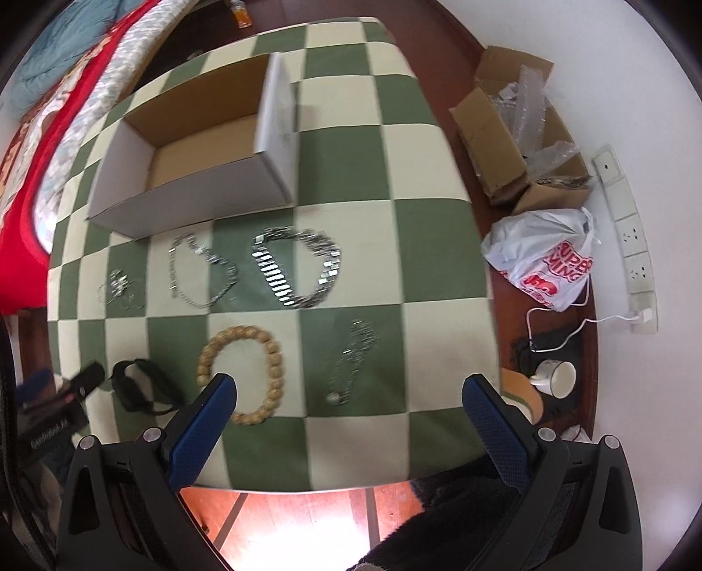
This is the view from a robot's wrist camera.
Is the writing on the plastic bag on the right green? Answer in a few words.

No, it's red.

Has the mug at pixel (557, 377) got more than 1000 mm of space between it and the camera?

no

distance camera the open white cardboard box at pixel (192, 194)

about 165 mm

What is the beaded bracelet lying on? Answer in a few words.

The checkered tabletop

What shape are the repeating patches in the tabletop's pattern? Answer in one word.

Squares

